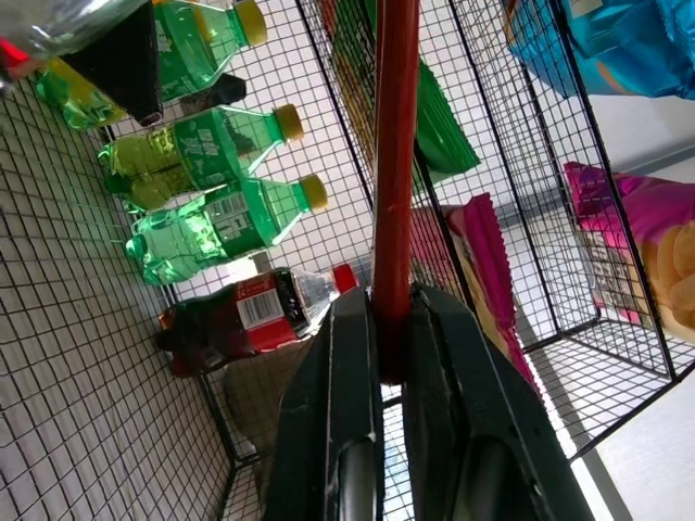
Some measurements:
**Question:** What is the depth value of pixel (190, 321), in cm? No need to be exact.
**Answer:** roughly 33 cm

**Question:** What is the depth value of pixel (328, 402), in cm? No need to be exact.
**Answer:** roughly 7 cm

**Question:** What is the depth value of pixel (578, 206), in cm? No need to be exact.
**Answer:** roughly 33 cm

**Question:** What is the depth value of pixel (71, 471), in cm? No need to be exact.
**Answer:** roughly 19 cm

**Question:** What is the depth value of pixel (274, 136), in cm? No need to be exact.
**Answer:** roughly 36 cm

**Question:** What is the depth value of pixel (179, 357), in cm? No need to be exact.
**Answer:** roughly 32 cm

